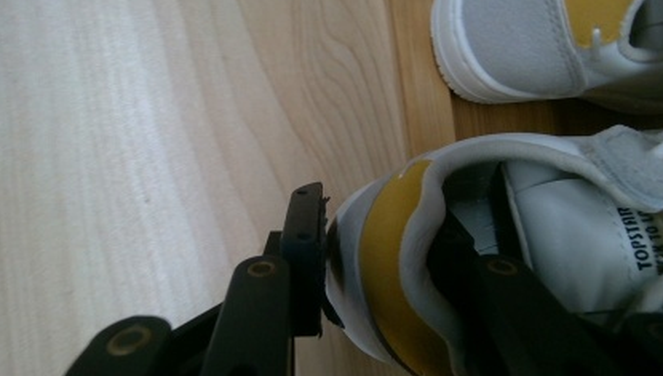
Operator: Going by depth from the camera, is point (467, 255) the nearer one relative to the matching shoe at (535, 44)? Reply YES or NO.
Robot: YES.
Operator: Point (390, 244) and point (75, 290): which of them is farther from the lens?
Robot: Given point (390, 244) and point (75, 290), the farther one from the lens is point (75, 290).
Operator: between point (529, 279) and point (198, 202) which is further from camera
Robot: Between point (529, 279) and point (198, 202), the object deeper in the scene is point (198, 202).
Operator: I'm wondering how far point (390, 244) is from the matching shoe at (535, 44). (in centimetres)
Robot: Point (390, 244) lies at a distance from the matching shoe at (535, 44) of about 8.3 cm.
Operator: Where along the depth axis is point (119, 128), counting from the camera, in centimetres?
Robot: Point (119, 128) is at a depth of 13.4 cm.
Operator: Let me know the depth of point (96, 60). (in centimetres)
Robot: The picture puts point (96, 60) at a depth of 13.2 cm.
